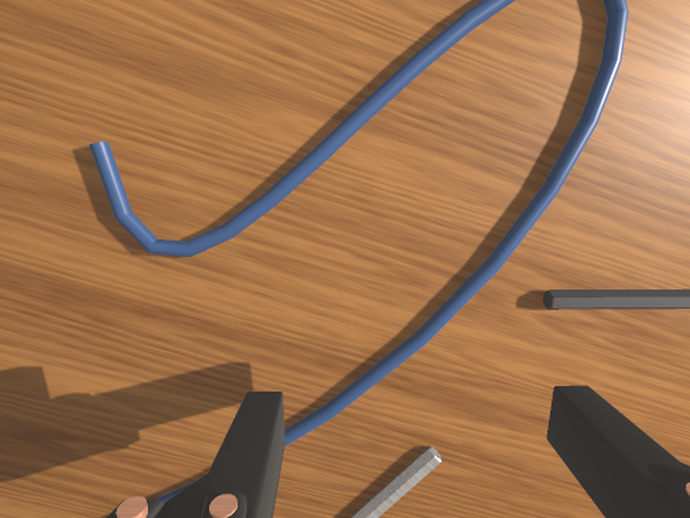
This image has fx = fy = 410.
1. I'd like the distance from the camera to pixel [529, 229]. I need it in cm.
15.5 centimeters
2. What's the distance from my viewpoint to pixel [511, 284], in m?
0.166 meters
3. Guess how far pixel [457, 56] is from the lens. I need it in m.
0.146 meters
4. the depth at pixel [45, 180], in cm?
14.9 centimeters
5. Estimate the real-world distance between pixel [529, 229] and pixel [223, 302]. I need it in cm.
12.2 centimeters
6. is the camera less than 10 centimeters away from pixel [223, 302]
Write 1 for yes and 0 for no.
0
